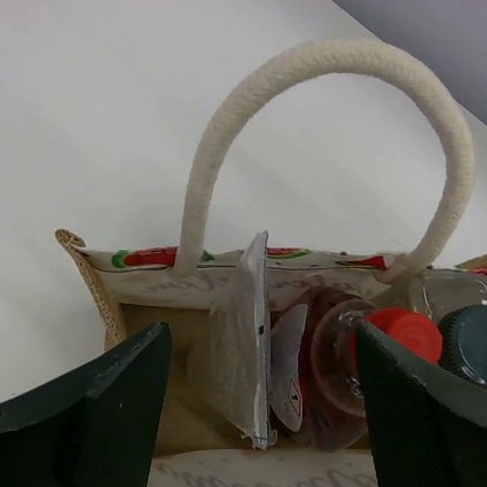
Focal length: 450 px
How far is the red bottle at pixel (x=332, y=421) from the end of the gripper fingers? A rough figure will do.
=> Distance is 3 inches.
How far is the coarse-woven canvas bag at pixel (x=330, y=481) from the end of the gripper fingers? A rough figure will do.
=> Distance is 6 inches.
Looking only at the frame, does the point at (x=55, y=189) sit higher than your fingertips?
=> Yes.
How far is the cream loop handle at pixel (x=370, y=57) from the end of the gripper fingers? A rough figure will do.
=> Distance is 4 inches.
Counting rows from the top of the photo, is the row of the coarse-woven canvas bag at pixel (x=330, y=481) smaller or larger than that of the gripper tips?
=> The row number is larger for the coarse-woven canvas bag at pixel (x=330, y=481).
